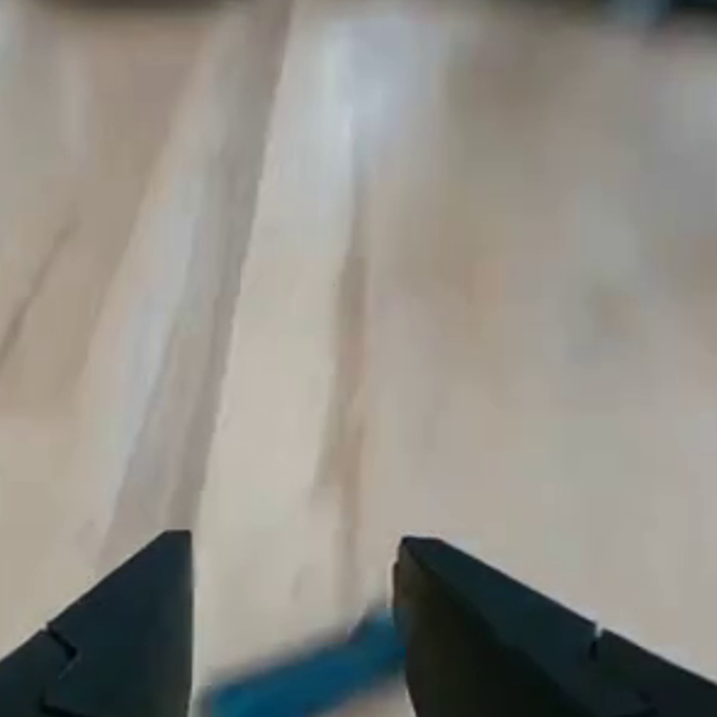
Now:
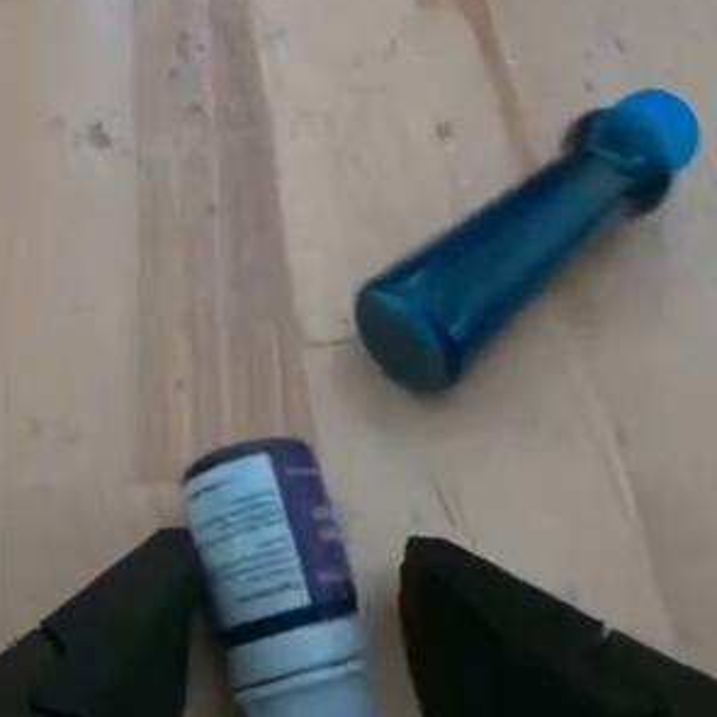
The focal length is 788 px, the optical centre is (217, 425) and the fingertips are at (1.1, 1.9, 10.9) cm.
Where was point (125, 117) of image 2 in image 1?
[107, 527]
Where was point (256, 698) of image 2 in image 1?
out of view
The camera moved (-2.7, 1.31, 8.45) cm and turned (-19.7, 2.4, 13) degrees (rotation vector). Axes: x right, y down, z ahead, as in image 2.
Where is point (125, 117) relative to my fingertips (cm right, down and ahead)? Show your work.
Same point in image 1: (107, 527)
Lens distortion: small
Without the rotation = (107, 527) rotated by (19.7, -2.4, -13) degrees = (67, 282)
Parallax in y = 282 - 117 = 165 px
Pixels from centre = 282 - 425 = -143 px
Depth = (focal length * move down - pixels from centre * move ahead) / parallax = (788 * 1.31 - (-143) * 8.45) / 165 = (1032.28 - (-1208.35)) / 165 = 2240.63 / 165 = 13.6 cm
Right of the camera = (x - centre x) * depth / focal length = (125 - 217) * 13.6 / 788 = -1.6 cm
Down from the camera = (y - centre y) * depth / focal length = (117 - 425) * 13.6 / 788 = -5.3 cm
From the fingertips = (right, down, depth) - fingertips = (-1.6, -5.3, 13.6) - (1.1, 1.9, 10.9) = (-2.7, -7.2, 2.7) cm
Between the fingers? no
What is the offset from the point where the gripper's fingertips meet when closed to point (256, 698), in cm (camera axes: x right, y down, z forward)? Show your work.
Same point in image 1: out of view, so can't triangulate
Depth ≈ 9.4 cm
Right of the camera = (x - centre x) * depth / focal length = (256 - 217) * 9.4 / 788 = 0.5 cm
Down from the camera = (y - centre y) * depth / focal length = (698 - 425) * 9.4 / 788 = 3.3 cm
From the fingertips = (right, down, depth) - fingertips = (0.5, 3.3, 9.4) - (1.1, 1.9, 10.9) = (-0.6, 1.4, -1.5) cm
Between the fingers? yes
